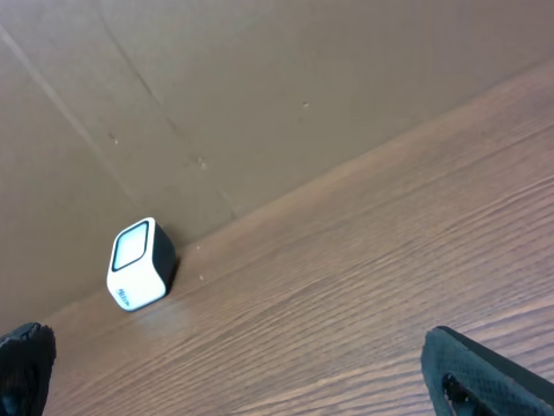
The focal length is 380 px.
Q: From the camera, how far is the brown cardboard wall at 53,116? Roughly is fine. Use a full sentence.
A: The brown cardboard wall at 53,116 is at a depth of 58 cm.
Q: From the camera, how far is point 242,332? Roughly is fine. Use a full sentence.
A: Point 242,332 is at a depth of 40 cm.
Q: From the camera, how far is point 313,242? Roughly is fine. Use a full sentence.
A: Point 313,242 is at a depth of 48 cm.
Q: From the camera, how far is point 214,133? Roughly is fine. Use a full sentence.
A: Point 214,133 is at a depth of 60 cm.
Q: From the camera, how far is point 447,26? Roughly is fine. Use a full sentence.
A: Point 447,26 is at a depth of 53 cm.
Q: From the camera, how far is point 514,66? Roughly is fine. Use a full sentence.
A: Point 514,66 is at a depth of 55 cm.
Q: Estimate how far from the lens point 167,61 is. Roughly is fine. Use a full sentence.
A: The z-distance from the camera to point 167,61 is 54 cm.
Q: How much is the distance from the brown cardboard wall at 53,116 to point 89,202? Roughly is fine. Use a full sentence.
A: The vector from the brown cardboard wall at 53,116 to point 89,202 has a length of 16 cm.
